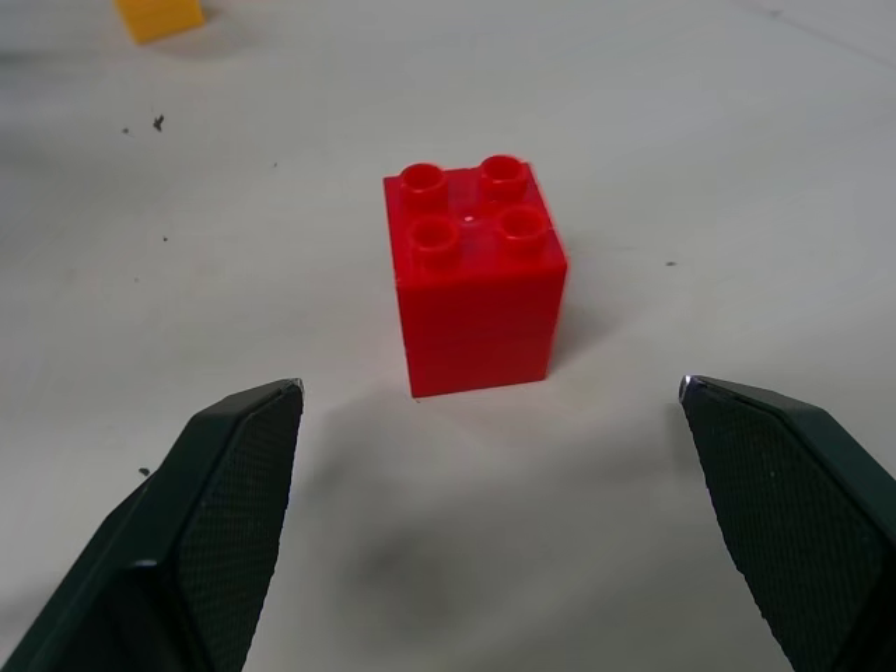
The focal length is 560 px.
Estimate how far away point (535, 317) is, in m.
0.105
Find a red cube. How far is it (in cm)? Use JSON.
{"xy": [476, 273], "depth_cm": 9.7}
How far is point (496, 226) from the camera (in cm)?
10.2
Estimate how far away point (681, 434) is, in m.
0.111
